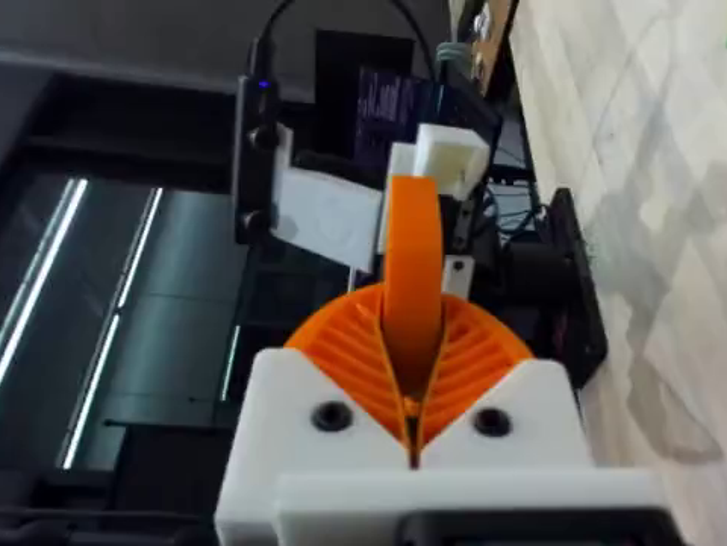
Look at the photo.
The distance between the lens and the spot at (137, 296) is 11 feet.
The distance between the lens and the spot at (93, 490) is 7 feet.
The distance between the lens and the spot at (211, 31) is 10 feet.
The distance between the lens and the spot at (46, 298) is 10 feet.
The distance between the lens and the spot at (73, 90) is 11 feet.
